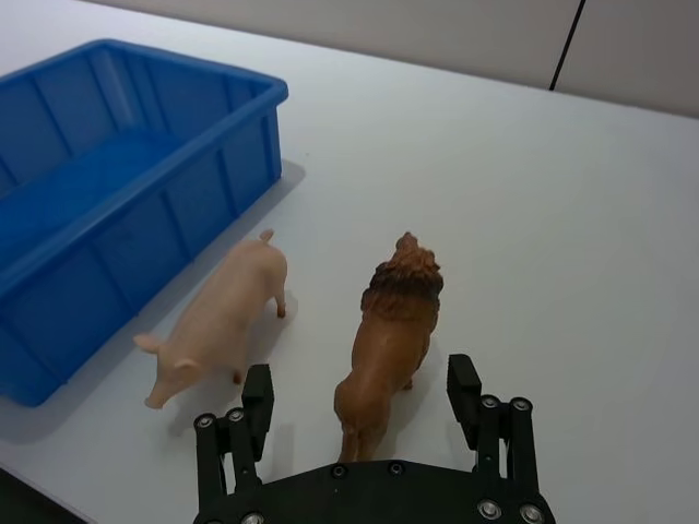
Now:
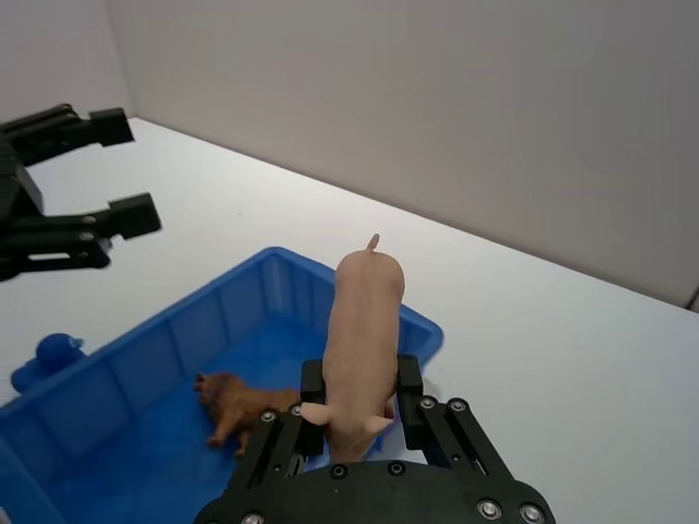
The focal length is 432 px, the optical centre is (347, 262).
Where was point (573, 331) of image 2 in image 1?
[441, 114]
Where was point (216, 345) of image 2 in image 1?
[53, 152]
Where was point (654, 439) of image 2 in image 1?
[507, 179]
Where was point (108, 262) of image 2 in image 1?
out of view
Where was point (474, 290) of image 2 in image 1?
[345, 94]
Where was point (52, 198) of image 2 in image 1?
out of view
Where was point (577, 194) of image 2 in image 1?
out of view
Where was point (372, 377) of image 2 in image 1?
moved
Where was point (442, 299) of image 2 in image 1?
[312, 103]
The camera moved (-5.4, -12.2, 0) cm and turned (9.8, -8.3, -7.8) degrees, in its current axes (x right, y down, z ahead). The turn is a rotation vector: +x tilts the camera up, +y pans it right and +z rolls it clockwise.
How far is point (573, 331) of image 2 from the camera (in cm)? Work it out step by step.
Match in image 1: (441, 114)
Lens distortion: small
Corrected for the turn = (441, 114) rotated by (-9.8, 8.3, 7.8) degrees = (518, 206)
Shift in y = 206 - 331 = -125 px
Pixels from centre = 206 - 262 = -56 px
Depth = (focal length * move down - pixels from centre * move ahead) / shift = (432 * (-12.2) - (-56) * 0) / (-125) = (-5270.4 - 0) / (-125) = -5270.4 / (-125) = 42.2 cm
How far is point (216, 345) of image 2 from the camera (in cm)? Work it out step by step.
Match in image 1: (53, 152)
Lens distortion: small
Corrected for the turn = (53, 152) rotated by (-9.8, 8.3, 7.8) degrees = (155, 203)
Shift in y = 203 - 345 = -142 px
Pixels from centre = 203 - 262 = -59 px
Depth = (focal length * move down - pixels from centre * move ahead) / shift = (432 * (-12.2) - (-59) * 0) / (-142) = (-5270.4 - 0) / (-142) = -5270.4 / (-142) = 37.1 cm
